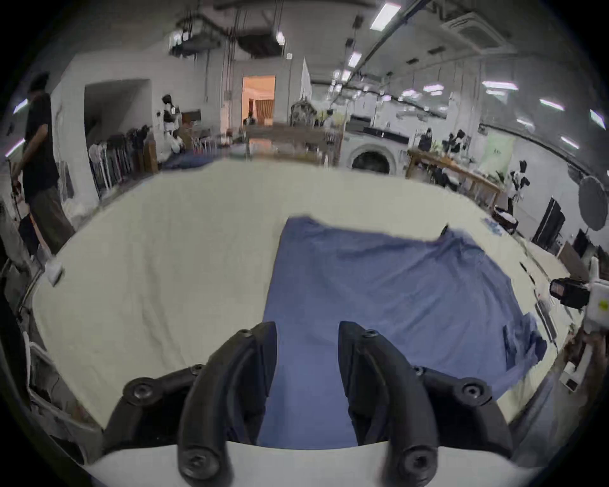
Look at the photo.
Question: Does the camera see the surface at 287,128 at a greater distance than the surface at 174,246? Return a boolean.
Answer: True

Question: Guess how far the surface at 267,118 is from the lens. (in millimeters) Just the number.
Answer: 5081

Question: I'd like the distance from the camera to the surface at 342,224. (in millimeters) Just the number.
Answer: 456

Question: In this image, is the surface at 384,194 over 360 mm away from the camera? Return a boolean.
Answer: True

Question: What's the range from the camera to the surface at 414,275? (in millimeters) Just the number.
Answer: 330

